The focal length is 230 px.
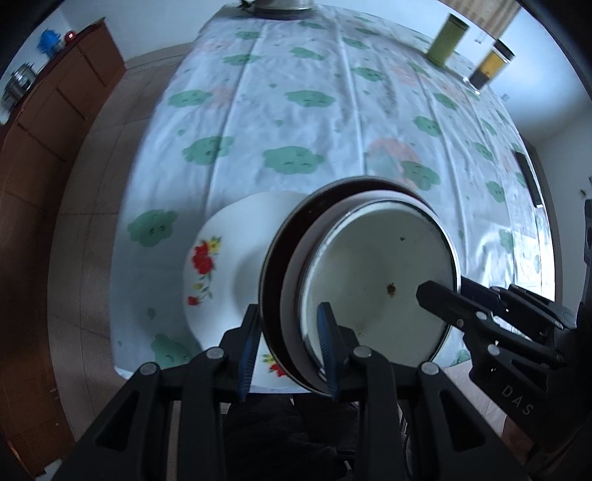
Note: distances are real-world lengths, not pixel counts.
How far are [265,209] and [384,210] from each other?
0.121 meters

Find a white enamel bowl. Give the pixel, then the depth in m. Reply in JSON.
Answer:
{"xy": [374, 273], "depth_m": 0.146}

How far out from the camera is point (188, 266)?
0.185 meters

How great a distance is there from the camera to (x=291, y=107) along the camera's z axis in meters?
0.272

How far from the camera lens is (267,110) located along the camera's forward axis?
0.882 feet

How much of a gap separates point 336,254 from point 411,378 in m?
0.090

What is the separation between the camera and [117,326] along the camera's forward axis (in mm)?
208

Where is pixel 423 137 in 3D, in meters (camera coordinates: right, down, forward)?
(0.218, -0.188, 0.285)

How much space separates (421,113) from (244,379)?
1.470 feet

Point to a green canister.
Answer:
(446, 38)

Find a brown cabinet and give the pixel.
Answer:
[44,122]

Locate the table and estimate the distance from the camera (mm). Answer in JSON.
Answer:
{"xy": [296, 122], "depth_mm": 268}

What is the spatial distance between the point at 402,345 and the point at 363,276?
0.181ft

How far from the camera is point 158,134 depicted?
252 millimetres

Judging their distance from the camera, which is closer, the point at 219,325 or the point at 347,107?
the point at 219,325

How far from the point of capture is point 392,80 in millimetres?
307

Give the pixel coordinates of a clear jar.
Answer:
[490, 66]

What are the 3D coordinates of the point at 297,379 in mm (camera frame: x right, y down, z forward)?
(4, 65, 102)

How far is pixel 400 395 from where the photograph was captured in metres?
0.062

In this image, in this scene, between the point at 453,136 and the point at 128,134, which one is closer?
the point at 453,136

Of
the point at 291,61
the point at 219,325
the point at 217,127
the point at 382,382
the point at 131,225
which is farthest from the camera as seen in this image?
the point at 291,61

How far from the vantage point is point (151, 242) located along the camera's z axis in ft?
0.750
